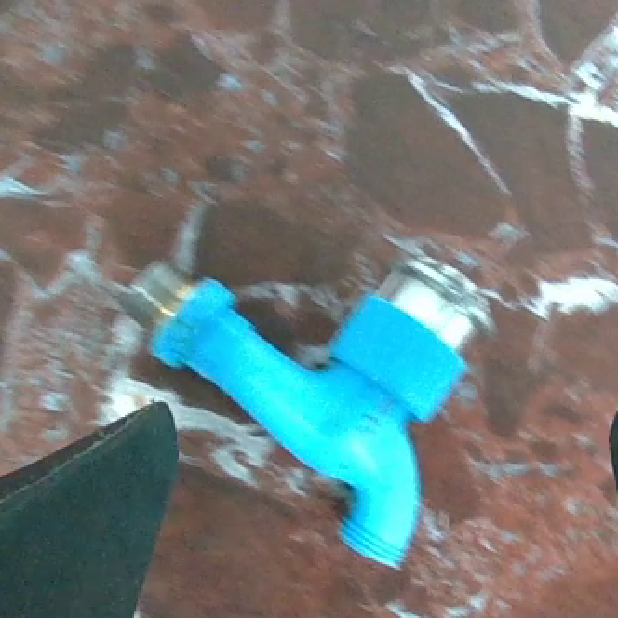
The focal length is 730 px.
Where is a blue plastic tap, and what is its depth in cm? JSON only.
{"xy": [341, 416], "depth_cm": 20.7}
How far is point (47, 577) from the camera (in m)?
0.098
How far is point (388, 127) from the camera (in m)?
0.261
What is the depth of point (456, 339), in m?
0.217
